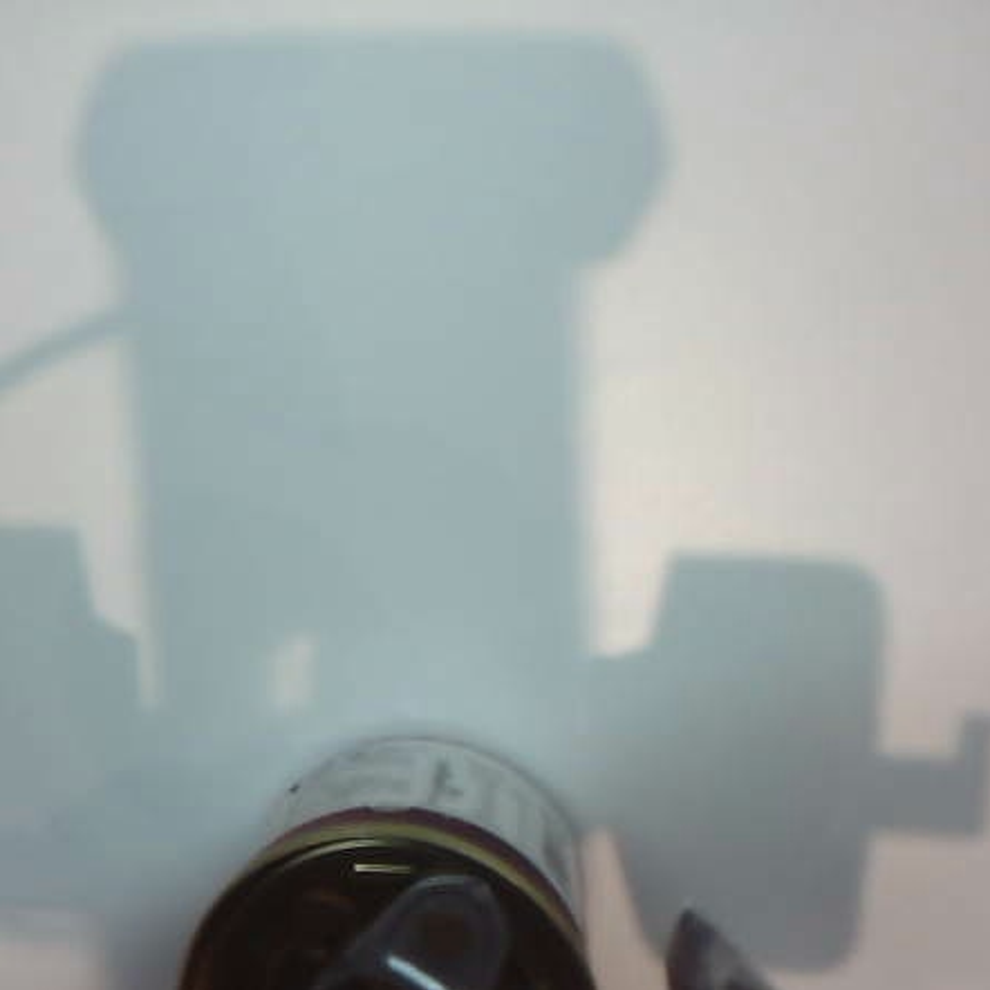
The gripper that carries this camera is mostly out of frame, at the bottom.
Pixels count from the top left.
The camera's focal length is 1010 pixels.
**Question:** Tell me how far the end effector's fingertips are from the can at <453, 906>. A rough figure will do. Reply in plain English.
**Answer:** 3cm, roughly.

